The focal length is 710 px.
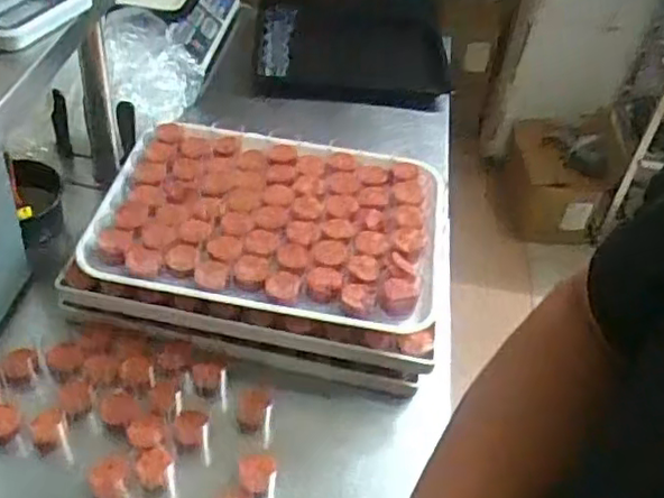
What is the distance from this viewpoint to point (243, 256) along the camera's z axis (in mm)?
819

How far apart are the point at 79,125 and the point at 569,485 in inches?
35.24

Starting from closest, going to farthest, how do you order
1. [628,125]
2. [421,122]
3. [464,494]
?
[464,494]
[421,122]
[628,125]

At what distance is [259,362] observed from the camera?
2.780 ft

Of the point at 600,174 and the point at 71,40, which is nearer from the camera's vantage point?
the point at 71,40

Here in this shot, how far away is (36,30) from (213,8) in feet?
2.246

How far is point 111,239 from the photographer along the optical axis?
2.639 ft

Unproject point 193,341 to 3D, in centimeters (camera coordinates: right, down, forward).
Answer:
(-16.6, 11.0, 83.9)

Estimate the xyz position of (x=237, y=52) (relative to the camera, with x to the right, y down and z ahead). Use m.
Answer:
(-0.178, -0.369, 1.310)

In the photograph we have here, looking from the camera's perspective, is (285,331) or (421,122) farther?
(421,122)

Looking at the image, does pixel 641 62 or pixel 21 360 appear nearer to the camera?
pixel 21 360

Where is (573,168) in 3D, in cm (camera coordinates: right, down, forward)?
(66.0, -22.2, 201.1)

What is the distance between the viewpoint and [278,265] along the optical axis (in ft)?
2.663

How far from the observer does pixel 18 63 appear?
2.352 feet

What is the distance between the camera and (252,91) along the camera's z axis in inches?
50.74

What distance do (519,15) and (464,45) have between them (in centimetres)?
18.0

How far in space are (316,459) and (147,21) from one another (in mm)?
743

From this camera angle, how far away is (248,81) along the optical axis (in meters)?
1.292

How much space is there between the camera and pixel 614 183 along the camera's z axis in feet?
6.694

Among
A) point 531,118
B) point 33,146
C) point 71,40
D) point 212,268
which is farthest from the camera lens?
point 531,118

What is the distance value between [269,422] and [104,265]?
252mm

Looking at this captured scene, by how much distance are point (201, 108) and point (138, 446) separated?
65.2 cm

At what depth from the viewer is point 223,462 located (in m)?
0.755
